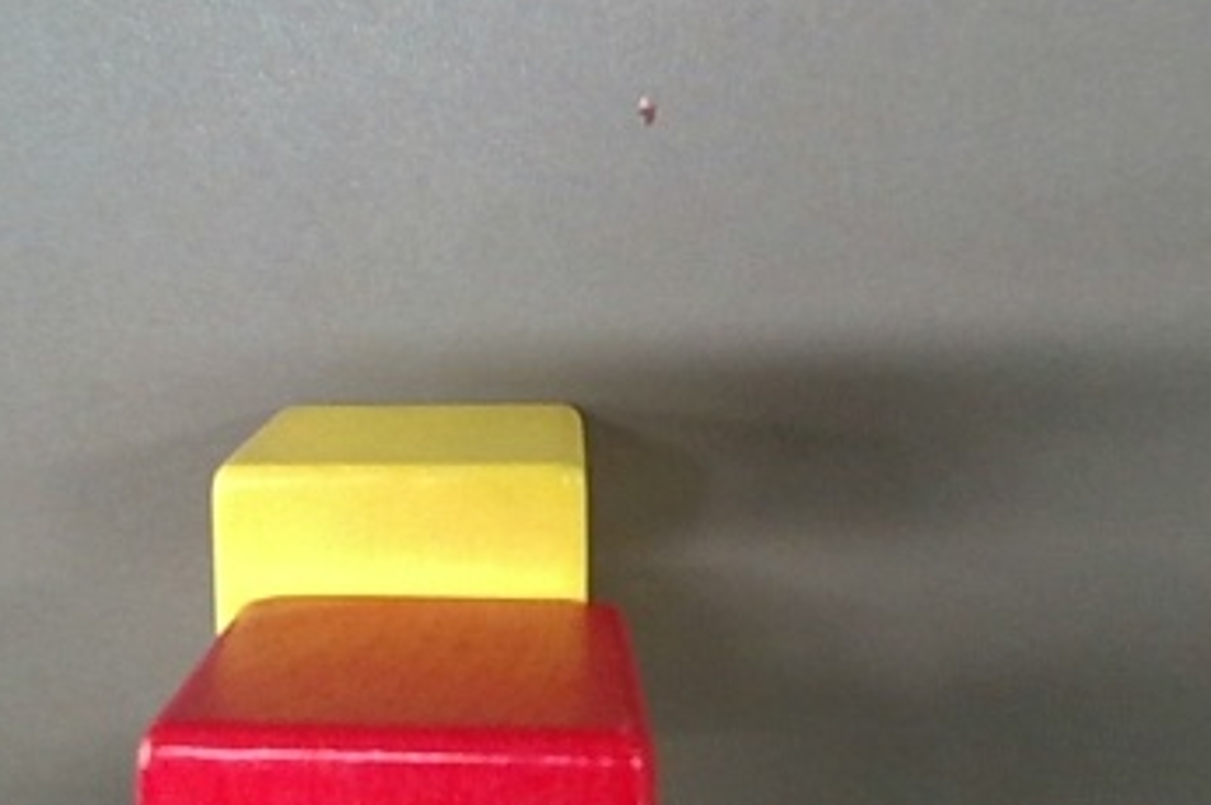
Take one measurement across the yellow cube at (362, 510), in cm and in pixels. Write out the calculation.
Physical size ~ 4.7 cm
Endpoints: (213, 523), (589, 491)
Size in pixels = sqrt((589 - 213)**2 + (523 - 491)**2) = 377 px
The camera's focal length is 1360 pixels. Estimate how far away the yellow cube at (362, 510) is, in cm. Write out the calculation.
Distance from the camera = focal length * physical size / size in pixels = 1360 * 4.7 / 377 = 17.0 cm
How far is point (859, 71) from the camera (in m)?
0.210
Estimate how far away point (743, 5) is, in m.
0.208
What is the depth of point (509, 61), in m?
0.211
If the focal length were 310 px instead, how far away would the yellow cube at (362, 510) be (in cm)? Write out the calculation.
Distance from the camera = focal length * physical size / size in pixels = 310 * 4.7 / 377 = 3.9 cm
